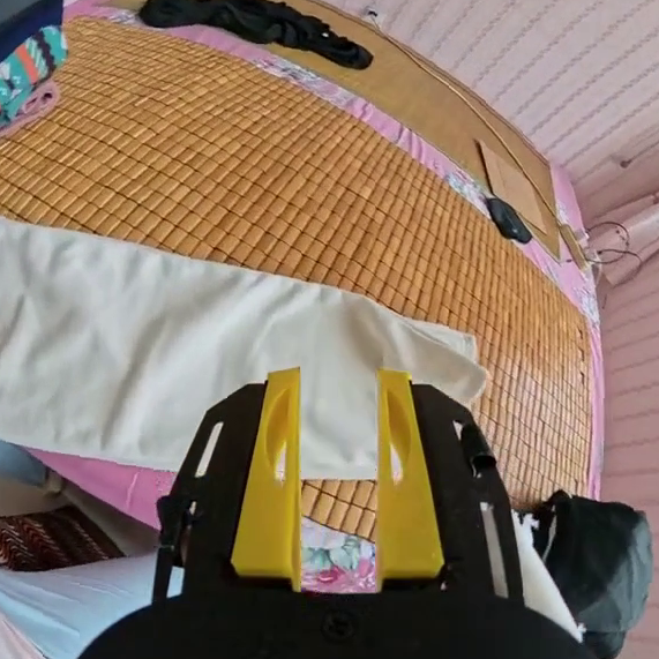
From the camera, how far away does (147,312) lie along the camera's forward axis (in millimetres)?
365

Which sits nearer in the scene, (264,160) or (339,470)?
(339,470)

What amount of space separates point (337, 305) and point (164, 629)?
45.0cm

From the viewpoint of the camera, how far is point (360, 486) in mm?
417

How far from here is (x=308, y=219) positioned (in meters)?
0.541

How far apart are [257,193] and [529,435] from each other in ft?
2.292

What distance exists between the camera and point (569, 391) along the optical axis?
68.5 cm

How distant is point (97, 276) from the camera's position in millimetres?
349

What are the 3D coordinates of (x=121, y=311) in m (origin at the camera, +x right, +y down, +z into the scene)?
(-0.253, -0.029, 0.351)

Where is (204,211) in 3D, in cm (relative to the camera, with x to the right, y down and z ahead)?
(-19.3, -18.6, 47.2)

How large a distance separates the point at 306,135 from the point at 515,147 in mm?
1028

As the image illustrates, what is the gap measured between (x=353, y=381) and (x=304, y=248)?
0.227m

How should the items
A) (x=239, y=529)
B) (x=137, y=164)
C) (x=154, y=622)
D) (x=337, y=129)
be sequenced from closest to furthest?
(x=154, y=622) → (x=239, y=529) → (x=137, y=164) → (x=337, y=129)

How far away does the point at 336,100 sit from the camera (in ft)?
2.381

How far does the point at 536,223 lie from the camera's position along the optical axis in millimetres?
918

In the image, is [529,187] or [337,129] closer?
[337,129]

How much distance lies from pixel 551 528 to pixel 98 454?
0.721 metres

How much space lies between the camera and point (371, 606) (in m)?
0.041

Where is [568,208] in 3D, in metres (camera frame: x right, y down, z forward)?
(1.030, -0.565, 1.140)

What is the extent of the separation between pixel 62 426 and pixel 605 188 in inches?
86.85

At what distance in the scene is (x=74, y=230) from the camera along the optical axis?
38.0cm

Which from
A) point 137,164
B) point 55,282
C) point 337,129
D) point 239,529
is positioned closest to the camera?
point 239,529

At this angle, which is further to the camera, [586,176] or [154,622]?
[586,176]
